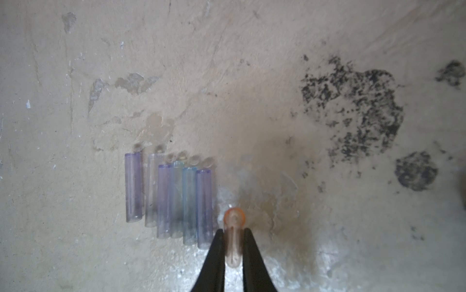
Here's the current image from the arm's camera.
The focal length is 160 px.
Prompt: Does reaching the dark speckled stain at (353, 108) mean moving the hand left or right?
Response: right

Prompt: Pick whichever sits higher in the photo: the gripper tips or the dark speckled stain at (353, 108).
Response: the dark speckled stain at (353, 108)

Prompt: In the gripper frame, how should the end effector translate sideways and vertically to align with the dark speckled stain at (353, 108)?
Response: 68 millimetres to the right and 64 millimetres up

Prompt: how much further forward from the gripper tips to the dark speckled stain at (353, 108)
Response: 30 millimetres

